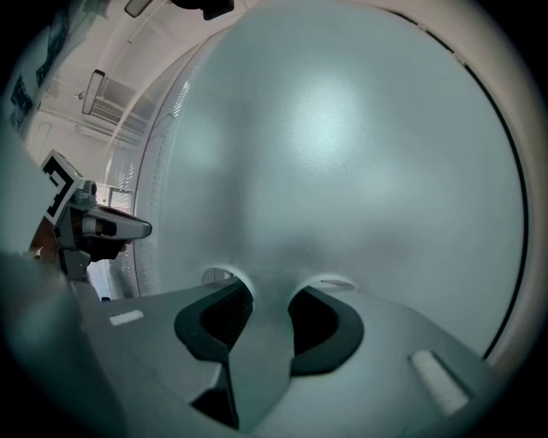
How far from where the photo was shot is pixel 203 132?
22.8 centimetres

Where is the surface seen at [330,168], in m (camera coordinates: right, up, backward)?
(0.080, 0.063, -0.167)

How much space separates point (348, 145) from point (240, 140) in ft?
0.597

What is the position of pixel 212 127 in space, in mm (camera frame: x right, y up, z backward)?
(-125, 177, -222)

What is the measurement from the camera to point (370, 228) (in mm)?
156

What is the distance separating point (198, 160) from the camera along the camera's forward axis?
224mm

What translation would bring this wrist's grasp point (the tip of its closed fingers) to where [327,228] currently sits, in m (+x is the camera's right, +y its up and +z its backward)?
(0.080, 0.033, -0.061)

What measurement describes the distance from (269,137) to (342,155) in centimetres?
12.3

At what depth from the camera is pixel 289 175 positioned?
18.0 centimetres

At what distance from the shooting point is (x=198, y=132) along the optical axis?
0.237 metres

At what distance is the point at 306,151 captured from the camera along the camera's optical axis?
176mm

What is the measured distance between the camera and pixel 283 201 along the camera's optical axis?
0.595ft

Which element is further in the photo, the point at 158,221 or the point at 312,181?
the point at 158,221

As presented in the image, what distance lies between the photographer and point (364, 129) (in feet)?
0.530

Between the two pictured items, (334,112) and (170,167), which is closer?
(334,112)

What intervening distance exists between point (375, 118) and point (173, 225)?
438 mm

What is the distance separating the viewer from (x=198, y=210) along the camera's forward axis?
213 millimetres

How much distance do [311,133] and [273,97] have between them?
0.128 meters

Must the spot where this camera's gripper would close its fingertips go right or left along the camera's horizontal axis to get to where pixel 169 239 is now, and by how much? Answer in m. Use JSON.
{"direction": "left", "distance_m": 0.219}

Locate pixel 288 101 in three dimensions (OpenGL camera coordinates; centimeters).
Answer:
(2.8, 20.9, -19.3)

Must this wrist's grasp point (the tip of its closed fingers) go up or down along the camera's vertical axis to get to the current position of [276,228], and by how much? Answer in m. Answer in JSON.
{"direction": "up", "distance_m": 0.032}

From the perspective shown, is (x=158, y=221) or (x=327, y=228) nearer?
(x=327, y=228)

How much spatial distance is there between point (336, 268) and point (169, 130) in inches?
21.31

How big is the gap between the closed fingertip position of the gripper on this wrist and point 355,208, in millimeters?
144

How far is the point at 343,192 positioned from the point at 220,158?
214 millimetres
